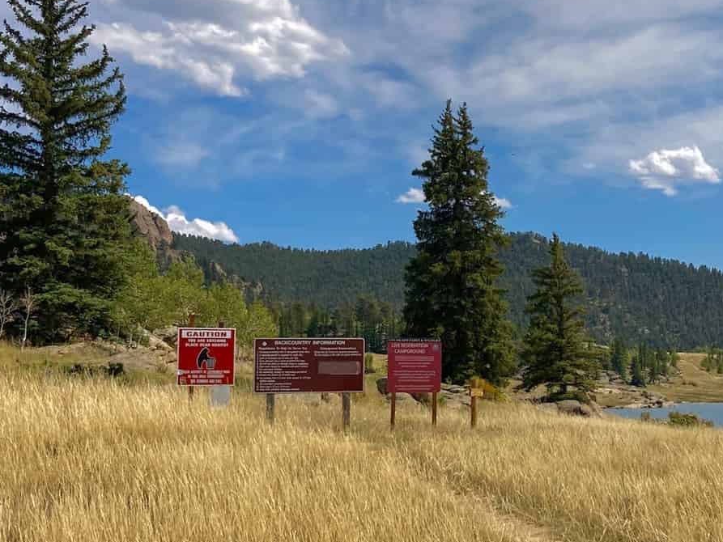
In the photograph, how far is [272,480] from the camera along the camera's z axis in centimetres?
918

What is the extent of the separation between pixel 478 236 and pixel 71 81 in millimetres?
19680

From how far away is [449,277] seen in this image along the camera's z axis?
40.0 meters

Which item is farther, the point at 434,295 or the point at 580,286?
the point at 580,286

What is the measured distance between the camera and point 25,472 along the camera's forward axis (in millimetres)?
9252

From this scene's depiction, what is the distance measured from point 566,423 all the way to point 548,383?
26.3 metres

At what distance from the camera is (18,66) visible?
3054 centimetres

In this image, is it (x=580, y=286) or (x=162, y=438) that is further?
(x=580, y=286)

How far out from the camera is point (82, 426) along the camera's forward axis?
1183 centimetres

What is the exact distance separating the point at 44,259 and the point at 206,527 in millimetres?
25216

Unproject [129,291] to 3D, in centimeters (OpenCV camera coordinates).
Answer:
(-850, 82, 3197)

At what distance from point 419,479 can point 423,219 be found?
30.9 m

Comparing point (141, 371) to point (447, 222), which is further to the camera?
point (447, 222)

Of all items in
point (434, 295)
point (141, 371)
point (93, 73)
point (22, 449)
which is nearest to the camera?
point (22, 449)

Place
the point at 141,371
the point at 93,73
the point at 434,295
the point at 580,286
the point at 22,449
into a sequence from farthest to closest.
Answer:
the point at 580,286, the point at 434,295, the point at 93,73, the point at 141,371, the point at 22,449

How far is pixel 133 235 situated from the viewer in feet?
119

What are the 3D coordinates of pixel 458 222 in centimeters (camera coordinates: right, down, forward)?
(521, -250, 4071)

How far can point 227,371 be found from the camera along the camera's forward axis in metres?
17.8

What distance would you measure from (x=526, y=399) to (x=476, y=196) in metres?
12.0

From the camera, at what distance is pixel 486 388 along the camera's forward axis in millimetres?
35958

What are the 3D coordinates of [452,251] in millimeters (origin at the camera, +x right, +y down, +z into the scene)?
(4800, -925, 39786)

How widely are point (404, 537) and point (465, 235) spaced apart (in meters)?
34.2

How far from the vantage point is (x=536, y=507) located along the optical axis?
10.00m
